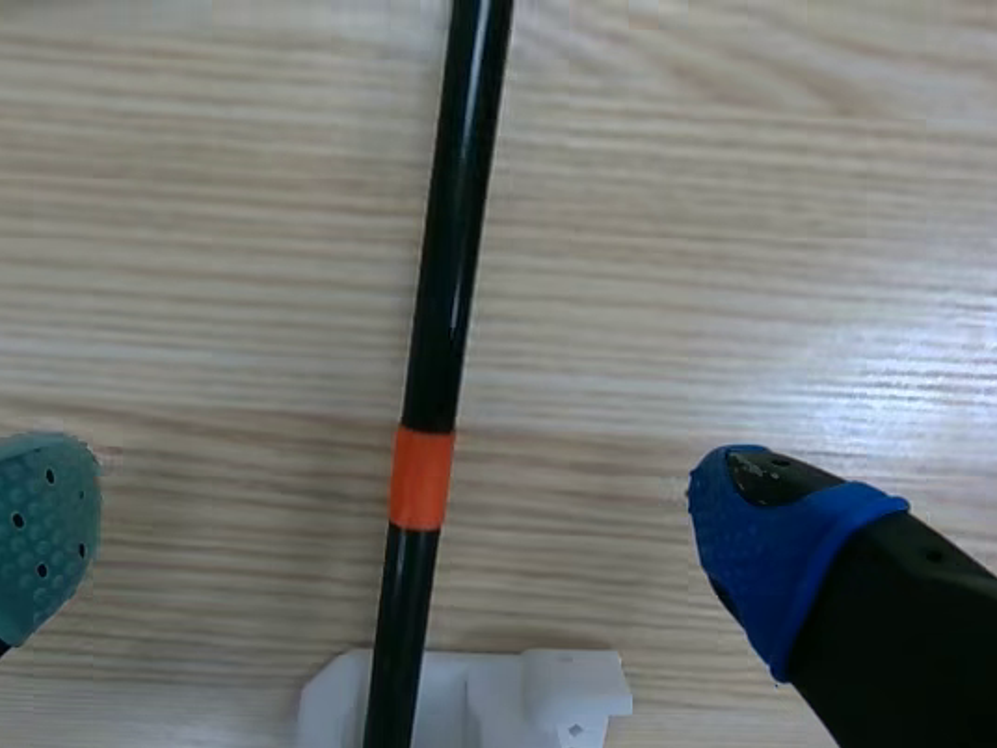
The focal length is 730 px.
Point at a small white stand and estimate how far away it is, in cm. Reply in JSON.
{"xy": [560, 743], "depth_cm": 18.6}
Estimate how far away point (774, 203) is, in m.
0.169
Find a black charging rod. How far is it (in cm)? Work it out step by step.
Location: (436, 335)
Endpoints: (402, 411), (453, 418)
Size in pixels = sqrt((453 - 402)^2 + (418 - 411)^2) = 51 px
Real size: about 1.1 cm
Depth = focal length * real size / size in pixels = 730 * 1.1 / 51 = 15.7 cm
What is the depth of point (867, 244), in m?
0.173
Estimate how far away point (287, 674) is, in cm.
20.7
